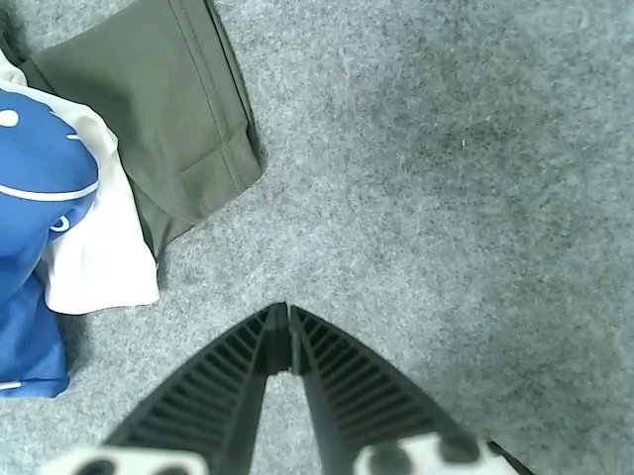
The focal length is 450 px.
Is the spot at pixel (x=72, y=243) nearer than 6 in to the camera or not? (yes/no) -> No.
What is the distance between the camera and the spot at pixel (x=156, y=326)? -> Maybe 23.7 cm.
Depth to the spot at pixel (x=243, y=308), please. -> The spot at pixel (x=243, y=308) sits about 23.3 cm away.
